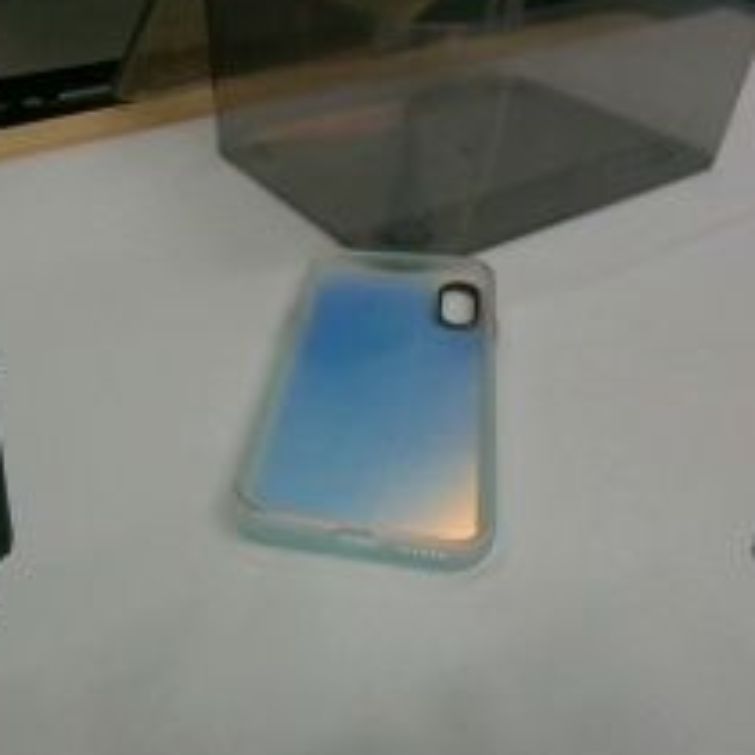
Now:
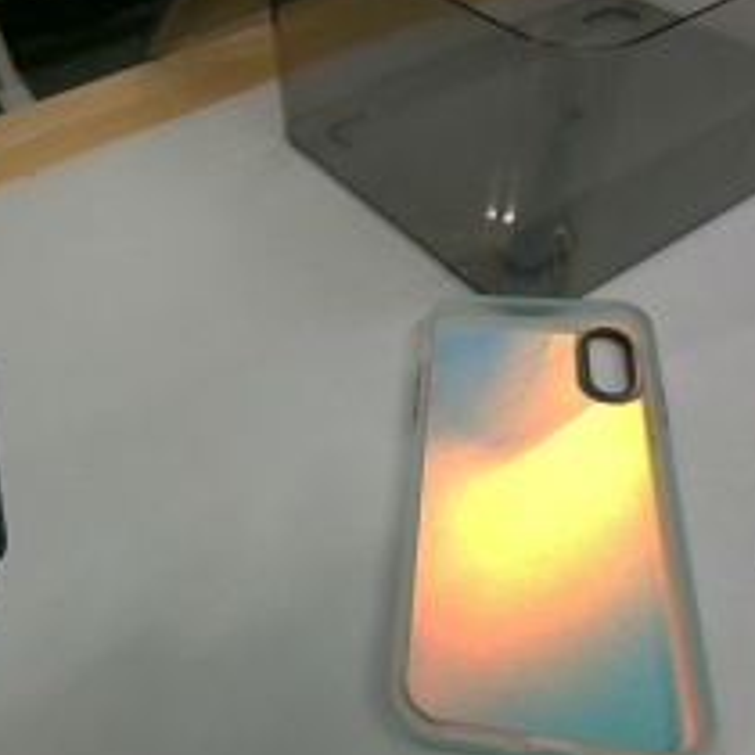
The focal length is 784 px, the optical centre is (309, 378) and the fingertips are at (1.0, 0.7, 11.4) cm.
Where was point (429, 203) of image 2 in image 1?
[334, 201]
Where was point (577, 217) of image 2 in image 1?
[452, 212]
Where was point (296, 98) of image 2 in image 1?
[228, 125]
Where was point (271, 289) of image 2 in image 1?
[186, 247]
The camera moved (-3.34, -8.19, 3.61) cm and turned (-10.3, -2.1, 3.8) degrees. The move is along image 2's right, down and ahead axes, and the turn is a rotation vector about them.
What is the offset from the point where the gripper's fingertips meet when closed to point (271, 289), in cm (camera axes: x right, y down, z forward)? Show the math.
Match in image 1: (186, 247)
Lens distortion: small
Corrected for the turn = (186, 247) rotated by (10.3, 2.1, -3.8) degrees = (197, 105)
Disparity in y = 105 - 289 = -184 px
Pixels from centre = 105 - 378 = -273 px
Depth = (focal length * move down - pixels from centre * move ahead) / disparity = (784 * (-8.19) - (-273) * 3.61) / (-184) = (-6420.96 - (-985.53)) / (-184) = -5435.43 / (-184) = 29.5 cm
Right of the camera = (x - centre x) * depth / focal length = (271 - 309) * 29.5 / 784 = -1.4 cm
Down from the camera = (y - centre y) * depth / focal length = (289 - 378) * 29.5 / 784 = -3.3 cm
From the fingertips = (right, down, depth) - fingertips = (-1.4, -3.3, 29.5) - (1.0, 0.7, 11.4) = (-2.4, -4.0, 18.1) cm
Would closing now pinch that exact spot? no
